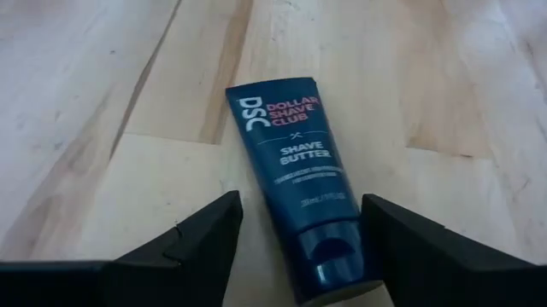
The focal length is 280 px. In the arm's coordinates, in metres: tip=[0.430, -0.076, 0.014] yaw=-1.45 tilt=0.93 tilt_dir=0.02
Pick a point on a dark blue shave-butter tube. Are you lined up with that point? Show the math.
Dark blue shave-butter tube: at (294, 162)
Where the gripper would land if lowered straight down: (301, 204)
Gap right in the picture ≈ -0.006 m
Gap up in the picture ≈ 0.007 m
Picture right, in the arm's axes = (cos(yaw), sin(yaw)) = (cos(-1.45), sin(-1.45)) = (0.121, -0.993)
Picture up, in the arm's axes = (-sin(yaw), cos(yaw)) = (0.993, 0.121)
Move = gap right * picture right + gap up * picture up = -0.006 * (0.121, -0.993) + 0.007 * (0.993, 0.121) = (0.006, 0.007) m
Goal = tip + move = (0.430, -0.076) + (0.006, 0.007) = (0.436, -0.069) m
Distance to move = sqrt(0.006^2 + 0.007^2) = 0.009 m
Lined up (within 0.02 m)? 0.009 < 0.02, so yes
